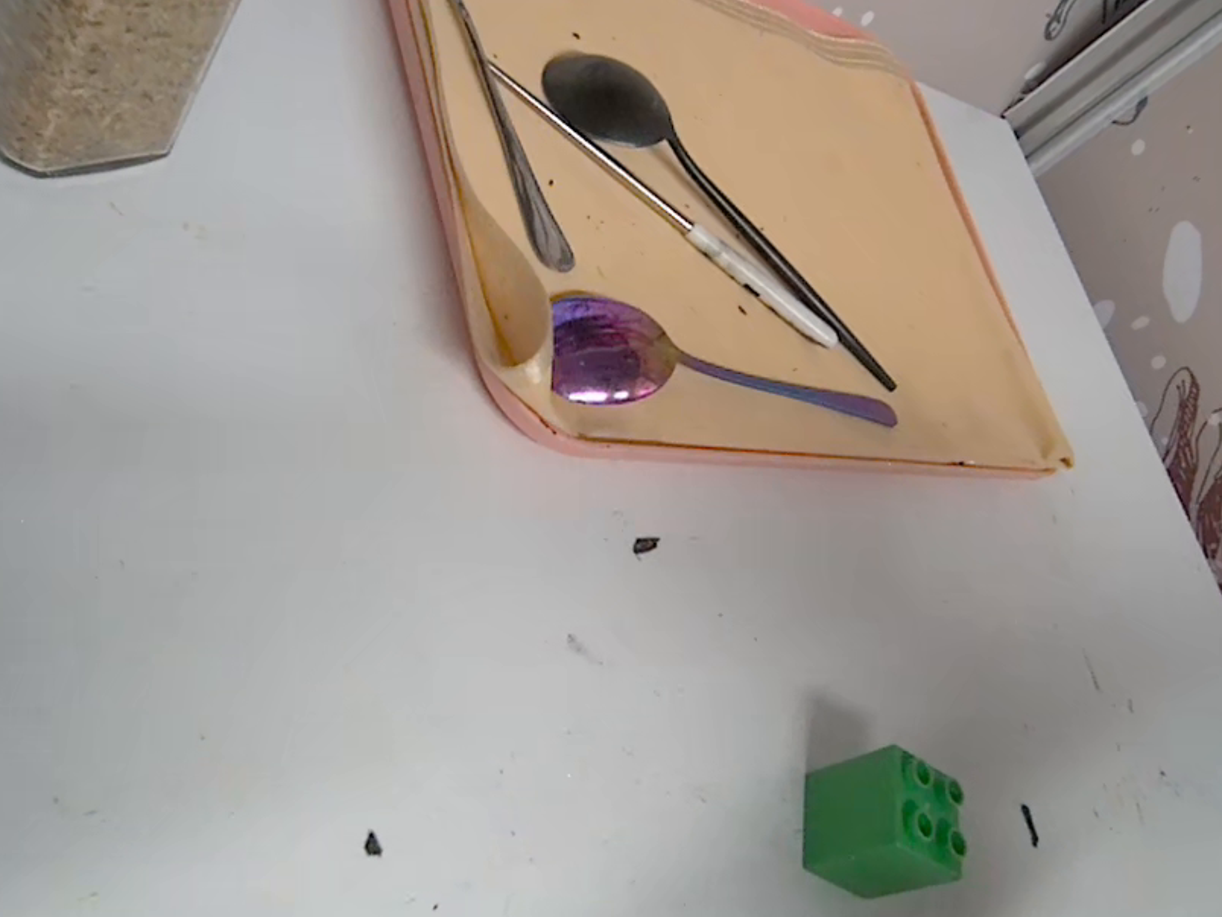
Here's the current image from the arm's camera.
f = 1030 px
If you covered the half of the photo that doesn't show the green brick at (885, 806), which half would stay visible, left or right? right
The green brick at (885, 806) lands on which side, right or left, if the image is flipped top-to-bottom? right
